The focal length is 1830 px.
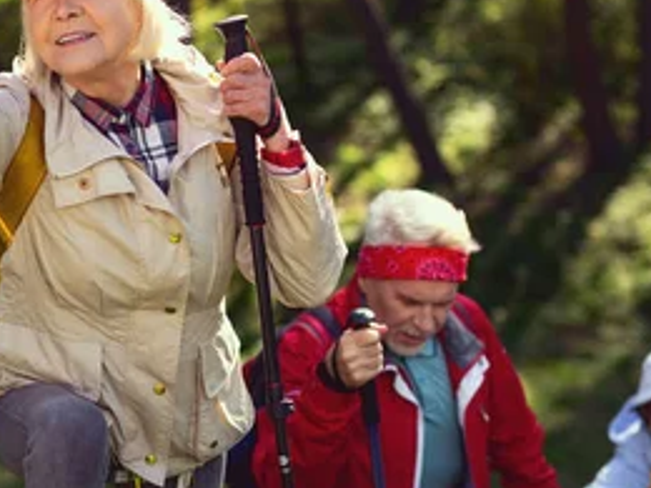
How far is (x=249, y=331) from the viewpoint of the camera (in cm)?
1535

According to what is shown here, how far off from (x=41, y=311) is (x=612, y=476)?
2.30m

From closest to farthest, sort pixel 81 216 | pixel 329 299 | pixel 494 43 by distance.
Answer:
pixel 81 216 < pixel 329 299 < pixel 494 43

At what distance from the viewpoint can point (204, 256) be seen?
175 inches

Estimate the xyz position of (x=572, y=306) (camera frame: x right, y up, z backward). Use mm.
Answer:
(2093, -534, -15814)

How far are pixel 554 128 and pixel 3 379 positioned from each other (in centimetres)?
1513

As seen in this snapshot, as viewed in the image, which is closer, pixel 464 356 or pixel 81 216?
pixel 81 216

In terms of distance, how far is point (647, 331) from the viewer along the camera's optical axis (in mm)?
15474

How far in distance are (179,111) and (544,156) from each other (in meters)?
14.2

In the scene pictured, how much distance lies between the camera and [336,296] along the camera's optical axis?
18.1 feet

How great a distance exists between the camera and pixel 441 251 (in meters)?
5.31

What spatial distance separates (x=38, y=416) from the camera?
163 inches

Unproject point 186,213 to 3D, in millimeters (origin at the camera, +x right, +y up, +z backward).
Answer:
(-336, 73, -4422)

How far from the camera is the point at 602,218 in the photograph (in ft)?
55.7

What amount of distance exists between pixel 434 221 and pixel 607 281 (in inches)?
435

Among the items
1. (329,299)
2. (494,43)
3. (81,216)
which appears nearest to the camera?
(81,216)

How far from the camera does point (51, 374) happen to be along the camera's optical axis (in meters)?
4.29

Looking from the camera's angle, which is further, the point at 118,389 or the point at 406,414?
the point at 406,414

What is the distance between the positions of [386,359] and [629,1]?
14563 millimetres

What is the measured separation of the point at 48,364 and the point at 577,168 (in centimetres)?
1422

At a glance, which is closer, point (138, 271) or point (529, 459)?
point (138, 271)

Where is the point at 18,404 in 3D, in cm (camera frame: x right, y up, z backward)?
(-72, -38, -426)

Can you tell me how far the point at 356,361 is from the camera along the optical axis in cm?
477
